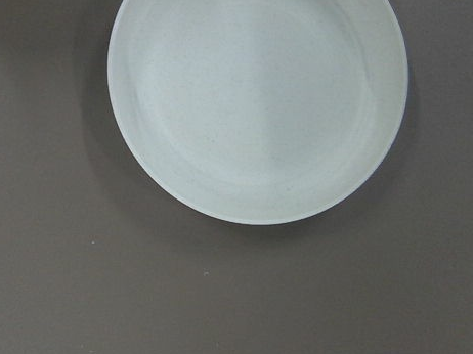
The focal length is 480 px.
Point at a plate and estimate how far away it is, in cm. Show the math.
Pixel: (259, 77)
Opposite edges: (110, 94), (405, 94)
Span in the image = 405 - 110 = 295 px
Real span ≈ 20.1 cm
Depth = focal length * real span / span in the image = 480 * 20.1 / 295 = 32.7 cm
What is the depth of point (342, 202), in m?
0.34
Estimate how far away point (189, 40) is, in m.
0.34
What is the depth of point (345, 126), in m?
0.34
